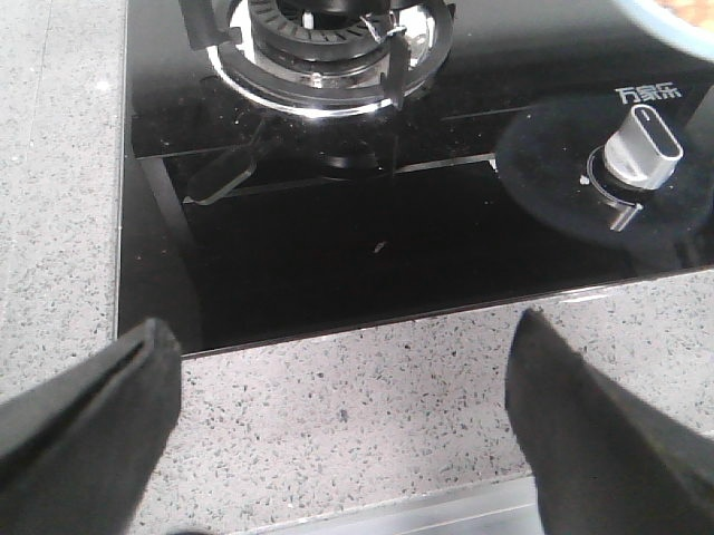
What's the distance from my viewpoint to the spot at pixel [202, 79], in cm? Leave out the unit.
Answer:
39.3
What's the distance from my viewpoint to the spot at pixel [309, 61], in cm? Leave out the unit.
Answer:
37.7
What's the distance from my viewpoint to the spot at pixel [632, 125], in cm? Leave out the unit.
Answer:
32.8
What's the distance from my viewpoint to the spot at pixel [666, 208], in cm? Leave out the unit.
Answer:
33.9
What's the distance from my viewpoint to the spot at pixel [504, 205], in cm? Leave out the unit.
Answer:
33.8
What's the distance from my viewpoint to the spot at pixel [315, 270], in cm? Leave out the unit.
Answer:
31.0
